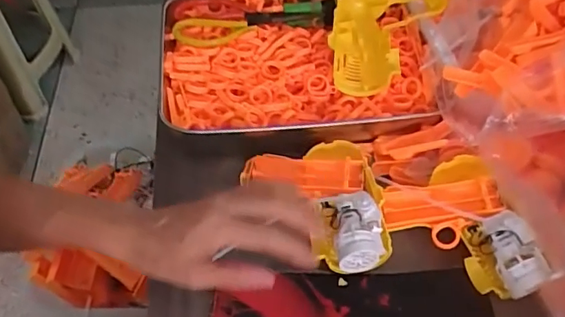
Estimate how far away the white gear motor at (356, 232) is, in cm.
43.6
